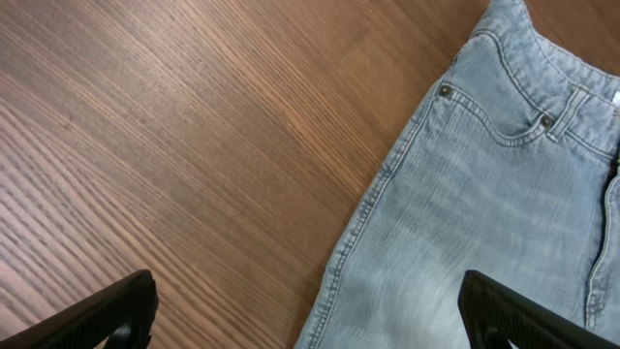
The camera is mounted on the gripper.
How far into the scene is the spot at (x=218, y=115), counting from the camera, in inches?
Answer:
9 inches
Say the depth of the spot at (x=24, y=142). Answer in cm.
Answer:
20 centimeters
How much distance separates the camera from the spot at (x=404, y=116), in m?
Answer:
0.25 meters
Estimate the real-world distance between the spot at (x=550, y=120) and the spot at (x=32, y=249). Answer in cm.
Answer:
42 centimeters
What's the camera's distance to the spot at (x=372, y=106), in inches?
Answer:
10 inches
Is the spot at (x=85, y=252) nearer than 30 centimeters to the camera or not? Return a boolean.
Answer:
true
